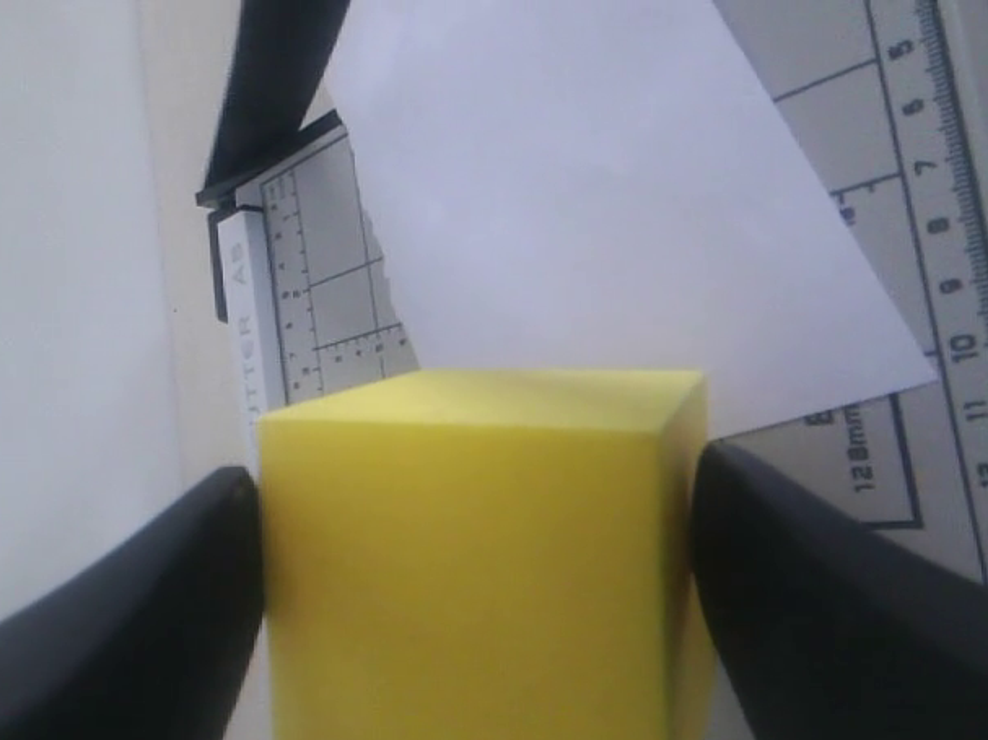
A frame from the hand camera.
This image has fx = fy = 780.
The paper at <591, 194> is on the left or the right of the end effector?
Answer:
right
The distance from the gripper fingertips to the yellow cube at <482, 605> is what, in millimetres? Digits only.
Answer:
21
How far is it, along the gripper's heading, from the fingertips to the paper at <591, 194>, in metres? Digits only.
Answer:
0.07
